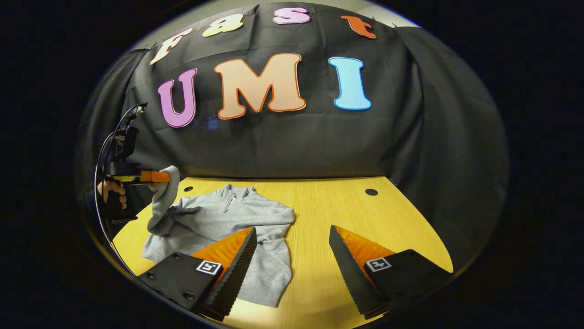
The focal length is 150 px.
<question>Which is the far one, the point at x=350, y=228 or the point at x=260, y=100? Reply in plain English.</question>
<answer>As for the point at x=350, y=228 and the point at x=260, y=100, the farther away is the point at x=260, y=100.</answer>
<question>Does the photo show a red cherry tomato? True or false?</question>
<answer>False</answer>
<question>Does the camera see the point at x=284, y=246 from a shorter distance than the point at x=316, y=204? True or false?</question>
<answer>True</answer>
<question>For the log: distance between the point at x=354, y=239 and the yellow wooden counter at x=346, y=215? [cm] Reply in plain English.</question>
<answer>Going straight from the point at x=354, y=239 to the yellow wooden counter at x=346, y=215 covers 35 cm.</answer>
